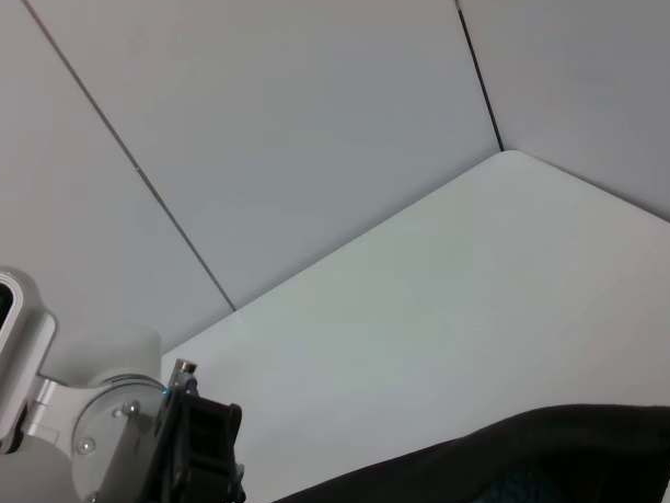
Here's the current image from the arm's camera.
Operator: Distance of the point at (520, 48) from the lens?
A. 0.699 metres
B. 3.302 metres
C. 1.968 metres
D. 1.173 metres
Robot: A
Operator: Please verify whether the lens is less than 0.5 metres from the point at (628, 248).
A. No
B. Yes
Robot: A
Operator: Roughly how far is the point at (269, 112) from the point at (291, 411) in the actual scene?
A. 0.325 metres
B. 0.223 metres
Robot: A
Operator: Identify the one closer to the camera: the point at (269, 112) or the point at (291, 411).
A. the point at (291, 411)
B. the point at (269, 112)
Robot: A
Operator: Distance of the point at (172, 117) from the lens?
A. 0.391 metres
B. 0.704 metres
Robot: B
Operator: Depth of the point at (133, 59) from the viewer?
A. 1.206 metres
B. 2.183 metres
C. 0.667 metres
D. 3.950 metres
Robot: C
Operator: i need the depth for the point at (323, 71)
A. 1.358 metres
B. 0.400 metres
C. 0.737 metres
D. 0.217 metres
Robot: C
